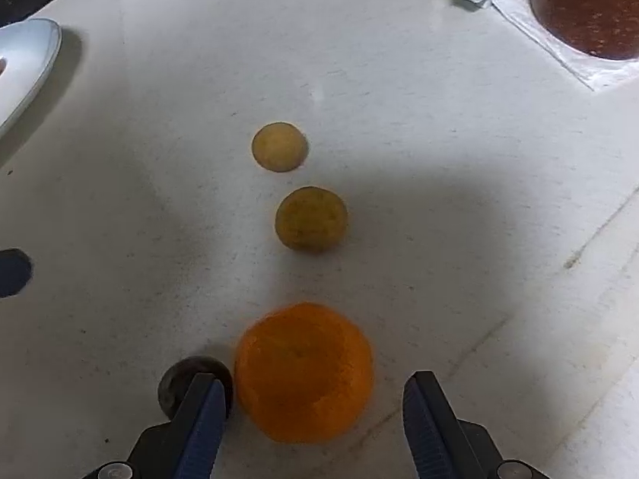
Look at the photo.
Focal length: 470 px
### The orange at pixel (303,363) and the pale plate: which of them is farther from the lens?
Seen from the camera, of the orange at pixel (303,363) and the pale plate the further one is the pale plate.

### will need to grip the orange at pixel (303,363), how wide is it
The width across the orange at pixel (303,363) works out to 44 millimetres.

